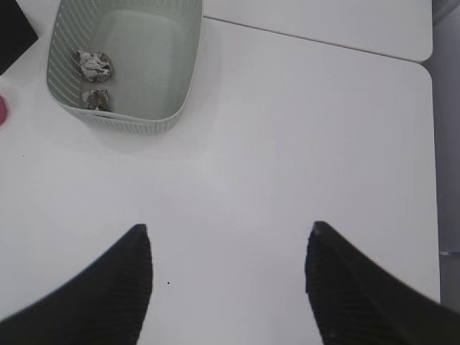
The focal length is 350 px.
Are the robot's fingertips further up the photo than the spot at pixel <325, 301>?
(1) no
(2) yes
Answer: 2
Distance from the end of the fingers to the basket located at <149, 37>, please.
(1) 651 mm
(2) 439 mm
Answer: 2
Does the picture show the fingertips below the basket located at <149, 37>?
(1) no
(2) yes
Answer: 2
